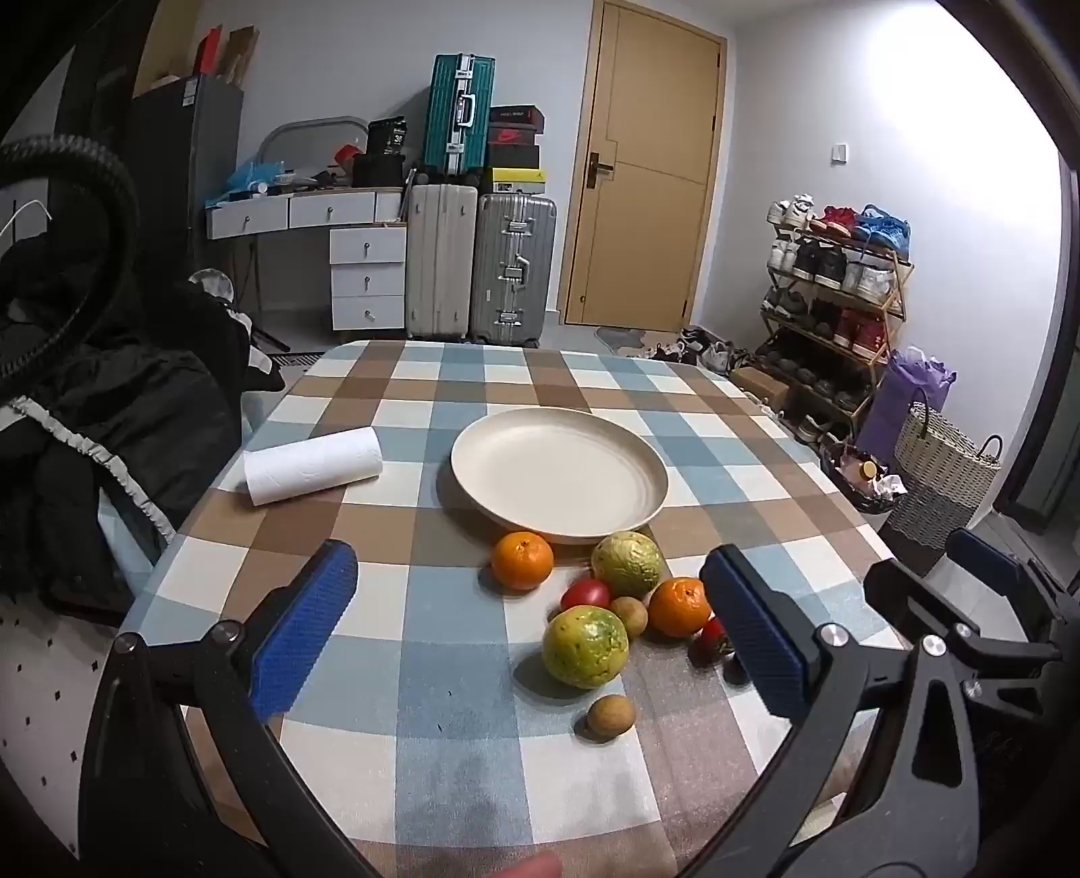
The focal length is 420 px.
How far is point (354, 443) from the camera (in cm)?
33.8
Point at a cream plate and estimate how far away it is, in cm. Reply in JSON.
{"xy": [560, 473], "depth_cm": 39.4}
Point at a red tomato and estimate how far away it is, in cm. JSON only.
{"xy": [586, 592], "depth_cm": 24.7}
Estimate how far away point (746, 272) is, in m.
2.104
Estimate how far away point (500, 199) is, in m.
1.603
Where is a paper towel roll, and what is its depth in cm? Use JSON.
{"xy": [339, 458], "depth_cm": 32.7}
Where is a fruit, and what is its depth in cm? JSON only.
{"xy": [586, 644], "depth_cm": 19.0}
